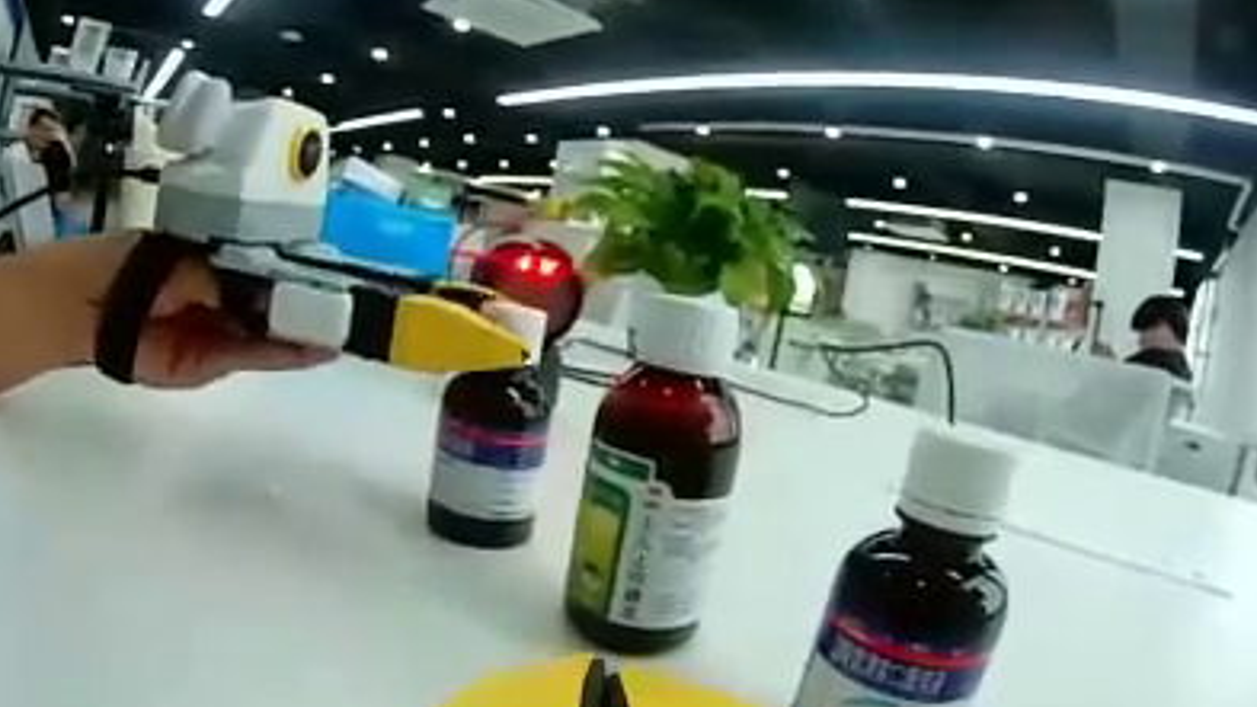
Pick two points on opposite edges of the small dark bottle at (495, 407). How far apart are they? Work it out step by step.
Physical size ~ 10.1 cm
Endpoints: (476, 546), (511, 302)
Size in the image = sqrt((511 - 476)**2 + (546 - 302)**2) = 246 px
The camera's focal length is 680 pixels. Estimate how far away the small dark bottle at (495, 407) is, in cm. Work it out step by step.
Distance from the camera = focal length * physical size / size in the image = 680 * 10.1 / 246 = 27.9 cm
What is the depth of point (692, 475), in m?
0.200
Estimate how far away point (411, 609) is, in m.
0.209
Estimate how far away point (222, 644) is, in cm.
15.7
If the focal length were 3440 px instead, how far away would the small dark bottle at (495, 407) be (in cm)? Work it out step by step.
Distance from the camera = focal length * physical size / size in the image = 3440 * 10.1 / 246 = 141.2 cm
